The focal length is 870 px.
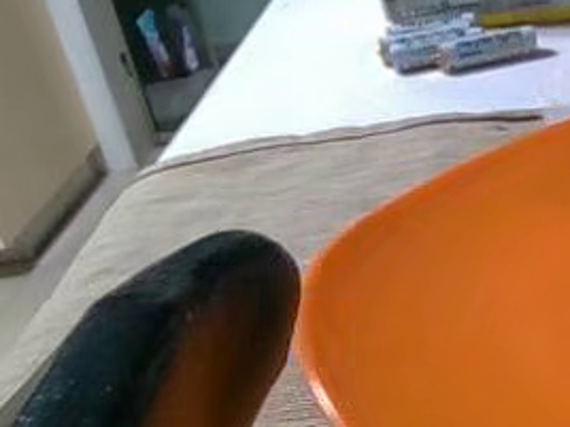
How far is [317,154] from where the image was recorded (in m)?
0.336

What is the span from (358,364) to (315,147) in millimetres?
159

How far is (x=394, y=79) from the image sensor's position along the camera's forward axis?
1.296ft

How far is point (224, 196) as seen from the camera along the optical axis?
32.4 cm

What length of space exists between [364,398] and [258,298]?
0.094 m

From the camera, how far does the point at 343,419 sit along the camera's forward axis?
0.177 metres

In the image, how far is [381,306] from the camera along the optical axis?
21.5cm

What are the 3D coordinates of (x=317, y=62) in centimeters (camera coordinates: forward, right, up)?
(43.8, 1.8, 7.7)

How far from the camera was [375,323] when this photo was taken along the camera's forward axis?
209mm

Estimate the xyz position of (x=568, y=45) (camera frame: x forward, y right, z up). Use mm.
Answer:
(383, 133, 79)

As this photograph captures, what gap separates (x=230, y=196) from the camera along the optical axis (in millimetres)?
323

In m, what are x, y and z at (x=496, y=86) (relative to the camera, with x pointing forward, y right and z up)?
(0.362, 0.093, 0.056)

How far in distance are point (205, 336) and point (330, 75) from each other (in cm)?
34.6

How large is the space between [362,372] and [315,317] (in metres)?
0.021

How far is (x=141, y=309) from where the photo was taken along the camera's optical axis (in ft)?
0.260

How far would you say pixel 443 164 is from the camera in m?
0.302

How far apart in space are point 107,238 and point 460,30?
192 millimetres
